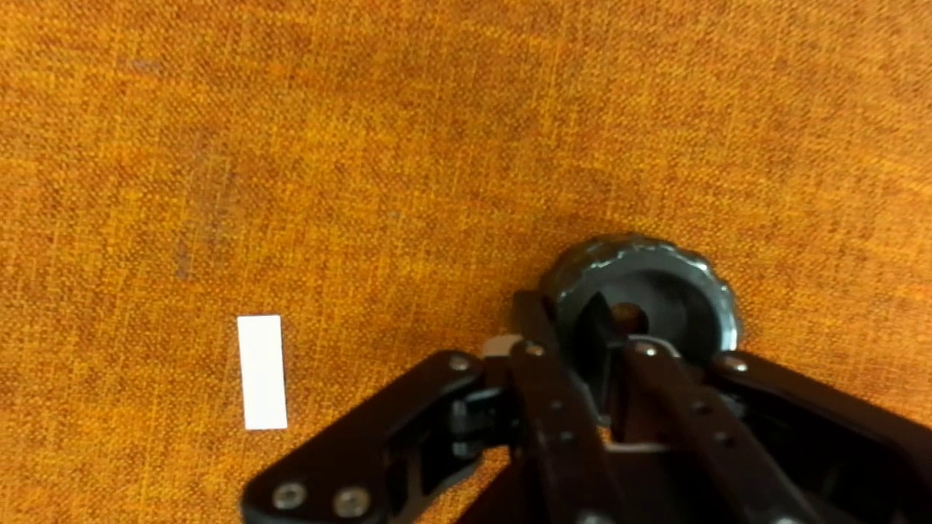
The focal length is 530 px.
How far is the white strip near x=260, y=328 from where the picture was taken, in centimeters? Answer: Looks like 17.6cm.
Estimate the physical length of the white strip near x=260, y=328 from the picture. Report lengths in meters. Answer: close to 0.038m
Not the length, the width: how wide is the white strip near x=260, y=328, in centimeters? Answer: Close to 1.3cm.
